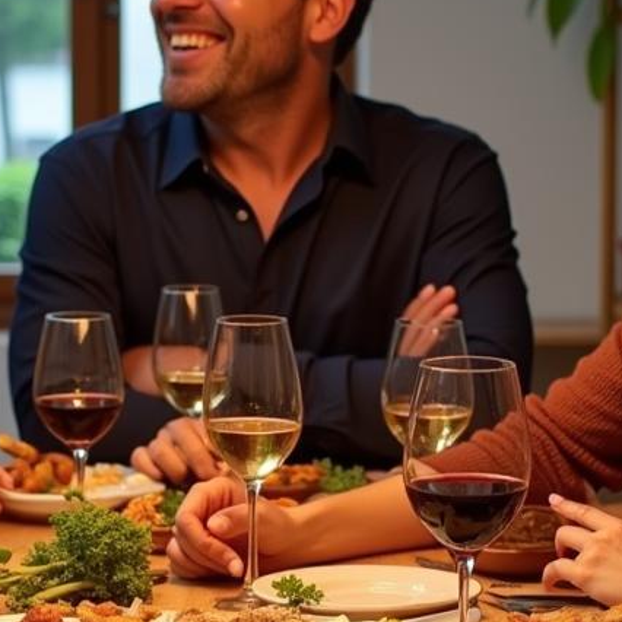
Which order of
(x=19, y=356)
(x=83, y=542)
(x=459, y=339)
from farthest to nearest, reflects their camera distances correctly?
(x=19, y=356) > (x=459, y=339) > (x=83, y=542)

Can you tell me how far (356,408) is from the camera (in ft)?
9.93

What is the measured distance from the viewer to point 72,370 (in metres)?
2.33

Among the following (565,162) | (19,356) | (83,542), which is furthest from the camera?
(565,162)

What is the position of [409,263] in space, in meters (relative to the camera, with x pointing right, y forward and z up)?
(0.16, 3.54, 0.08)

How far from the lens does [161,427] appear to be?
9.78ft

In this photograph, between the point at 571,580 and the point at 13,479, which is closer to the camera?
the point at 571,580

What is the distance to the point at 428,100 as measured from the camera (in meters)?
5.50

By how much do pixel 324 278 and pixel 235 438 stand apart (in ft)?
5.18

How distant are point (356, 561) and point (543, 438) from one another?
331 mm

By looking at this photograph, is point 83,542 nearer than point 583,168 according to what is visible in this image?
Yes

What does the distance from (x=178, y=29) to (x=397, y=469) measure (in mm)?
1151

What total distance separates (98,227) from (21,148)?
235 cm

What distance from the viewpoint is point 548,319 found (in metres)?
5.55

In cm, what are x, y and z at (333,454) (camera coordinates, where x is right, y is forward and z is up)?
(3, 302, -21)

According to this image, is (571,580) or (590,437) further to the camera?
(590,437)

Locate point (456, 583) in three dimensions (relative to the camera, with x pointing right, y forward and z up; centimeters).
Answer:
(14, 204, -26)

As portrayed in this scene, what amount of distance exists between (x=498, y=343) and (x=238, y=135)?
61 centimetres

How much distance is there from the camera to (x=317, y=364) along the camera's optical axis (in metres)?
3.09

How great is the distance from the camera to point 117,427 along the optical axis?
299cm

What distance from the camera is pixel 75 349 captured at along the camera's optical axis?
2329 millimetres

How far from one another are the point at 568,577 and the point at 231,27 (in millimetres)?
1743

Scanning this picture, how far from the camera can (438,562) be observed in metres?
2.24
